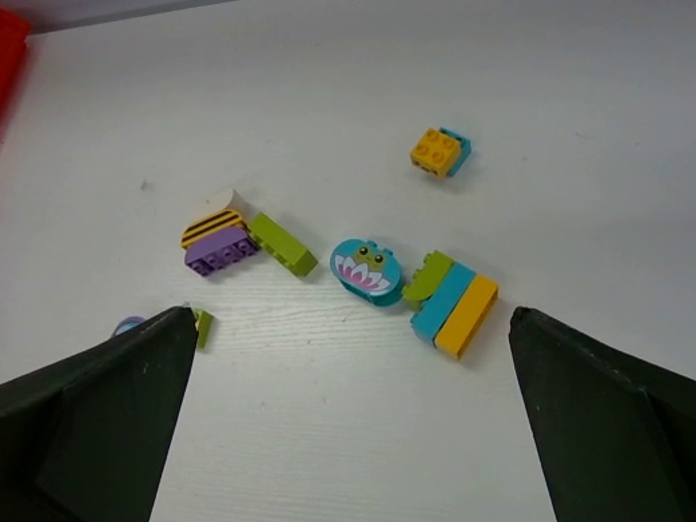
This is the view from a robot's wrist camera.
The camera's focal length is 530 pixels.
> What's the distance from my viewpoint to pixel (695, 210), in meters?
0.415 meters.
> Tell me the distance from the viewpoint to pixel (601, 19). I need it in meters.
0.501 meters.
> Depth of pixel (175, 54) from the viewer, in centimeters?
62.4 centimeters.
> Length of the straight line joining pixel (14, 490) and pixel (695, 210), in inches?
18.7 inches.
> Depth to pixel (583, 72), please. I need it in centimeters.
48.4 centimeters.
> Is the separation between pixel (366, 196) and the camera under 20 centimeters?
No.
